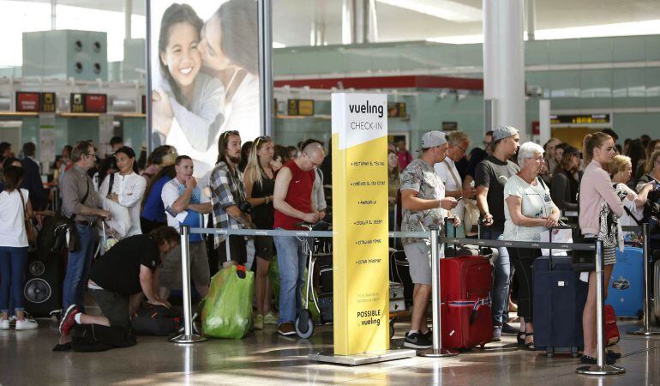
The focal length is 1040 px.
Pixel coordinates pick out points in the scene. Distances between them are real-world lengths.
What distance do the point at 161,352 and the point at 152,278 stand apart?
647 mm

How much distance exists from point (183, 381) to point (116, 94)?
13.9 m

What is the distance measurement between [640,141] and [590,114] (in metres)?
11.8

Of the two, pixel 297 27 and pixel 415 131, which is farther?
pixel 297 27

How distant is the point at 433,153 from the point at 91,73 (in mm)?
15714

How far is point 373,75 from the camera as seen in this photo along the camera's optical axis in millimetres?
25281

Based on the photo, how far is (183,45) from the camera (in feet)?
40.5

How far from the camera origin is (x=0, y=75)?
68.7ft

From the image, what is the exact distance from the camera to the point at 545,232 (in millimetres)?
7777

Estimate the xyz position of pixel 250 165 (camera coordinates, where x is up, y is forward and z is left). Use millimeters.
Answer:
(249, 9250, 708)

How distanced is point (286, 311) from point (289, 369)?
160cm

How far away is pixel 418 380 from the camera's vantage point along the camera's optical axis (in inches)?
262

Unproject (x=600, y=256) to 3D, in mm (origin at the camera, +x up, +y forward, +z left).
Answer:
(-409, 6723, -1755)

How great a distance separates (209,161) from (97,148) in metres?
6.76

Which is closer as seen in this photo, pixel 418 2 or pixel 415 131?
pixel 415 131

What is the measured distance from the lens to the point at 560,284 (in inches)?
289

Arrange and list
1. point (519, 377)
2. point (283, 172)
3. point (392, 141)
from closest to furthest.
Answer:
point (519, 377), point (283, 172), point (392, 141)

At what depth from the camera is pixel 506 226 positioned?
7867 millimetres

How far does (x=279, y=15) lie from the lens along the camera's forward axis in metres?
34.2

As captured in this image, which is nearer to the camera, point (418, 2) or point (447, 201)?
point (447, 201)

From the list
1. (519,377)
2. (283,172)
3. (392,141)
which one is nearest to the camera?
(519,377)

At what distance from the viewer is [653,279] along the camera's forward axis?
362 inches

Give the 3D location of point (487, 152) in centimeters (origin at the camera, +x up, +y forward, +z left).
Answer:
(43, 1106, -168)
